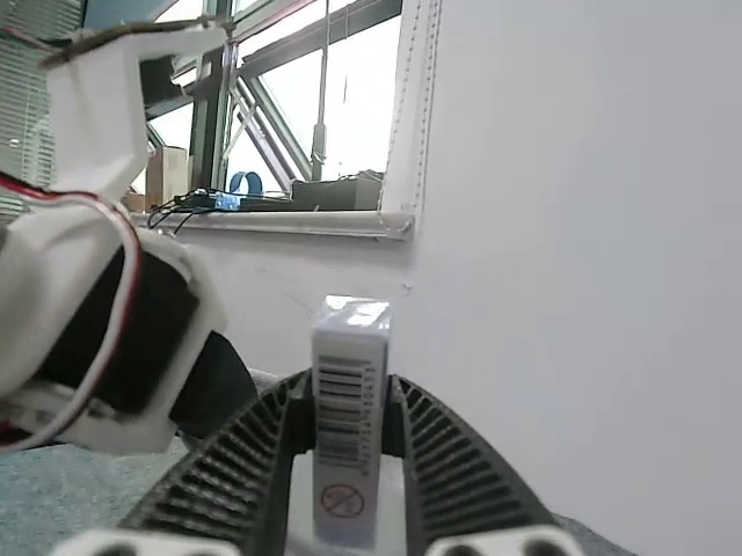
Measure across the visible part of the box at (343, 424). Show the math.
Real size ≈ 1.6 cm
Opposite edges: (315, 424), (383, 424)
Apparent size = 383 - 315 = 68 px
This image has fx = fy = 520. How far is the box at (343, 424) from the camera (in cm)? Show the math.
Distance = focal length · real size / apparent size = 520 · 1.6 / 68 = 12.2 cm
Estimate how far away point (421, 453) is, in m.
0.099
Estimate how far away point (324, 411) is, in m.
0.123
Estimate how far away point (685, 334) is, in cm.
39.1
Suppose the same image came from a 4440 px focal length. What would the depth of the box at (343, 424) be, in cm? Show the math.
Distance = focal length · real size / apparent size = 4440 · 1.6 / 68 = 104.5 cm
